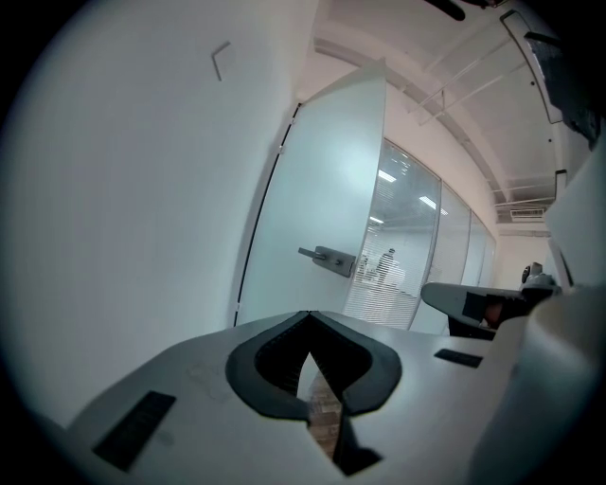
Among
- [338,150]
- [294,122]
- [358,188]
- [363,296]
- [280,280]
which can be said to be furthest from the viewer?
[363,296]

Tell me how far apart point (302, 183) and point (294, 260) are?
41.9 centimetres

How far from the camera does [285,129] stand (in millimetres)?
1048

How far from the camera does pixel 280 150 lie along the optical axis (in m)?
1.07

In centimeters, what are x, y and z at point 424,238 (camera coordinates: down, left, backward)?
(-4.2, -139.2, -139.2)

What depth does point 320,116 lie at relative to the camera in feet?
2.51

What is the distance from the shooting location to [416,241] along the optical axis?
1.37 metres

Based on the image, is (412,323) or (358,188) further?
(412,323)

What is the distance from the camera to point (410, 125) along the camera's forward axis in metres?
1.27

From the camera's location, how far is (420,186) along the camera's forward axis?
4.434 feet

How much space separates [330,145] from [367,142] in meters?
0.22

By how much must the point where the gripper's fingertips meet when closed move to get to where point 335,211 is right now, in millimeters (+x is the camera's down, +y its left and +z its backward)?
(-170, -107, -429)

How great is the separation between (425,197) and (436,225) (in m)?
0.39

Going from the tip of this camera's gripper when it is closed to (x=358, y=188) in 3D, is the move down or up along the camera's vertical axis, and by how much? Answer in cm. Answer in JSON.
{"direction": "up", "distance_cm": 24.4}

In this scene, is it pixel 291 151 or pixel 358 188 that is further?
pixel 291 151

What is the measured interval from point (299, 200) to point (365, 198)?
1.220 feet

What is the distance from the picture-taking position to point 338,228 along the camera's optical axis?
515 mm

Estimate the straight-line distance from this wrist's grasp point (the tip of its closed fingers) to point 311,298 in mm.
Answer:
468

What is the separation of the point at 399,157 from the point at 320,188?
1.36 meters

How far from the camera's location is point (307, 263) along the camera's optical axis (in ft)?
1.98

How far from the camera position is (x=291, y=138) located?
100.9 cm

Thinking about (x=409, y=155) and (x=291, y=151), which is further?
(x=409, y=155)

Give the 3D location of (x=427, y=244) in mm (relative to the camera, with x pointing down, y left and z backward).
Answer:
(36, -1454, -1406)

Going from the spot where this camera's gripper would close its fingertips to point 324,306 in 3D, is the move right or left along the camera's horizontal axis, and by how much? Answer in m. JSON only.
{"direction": "right", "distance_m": 0.059}

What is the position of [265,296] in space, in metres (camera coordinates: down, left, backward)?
(0.327, 0.242, -0.812)

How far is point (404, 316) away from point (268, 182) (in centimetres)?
206.0

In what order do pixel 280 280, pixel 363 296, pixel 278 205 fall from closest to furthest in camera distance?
pixel 280 280, pixel 278 205, pixel 363 296
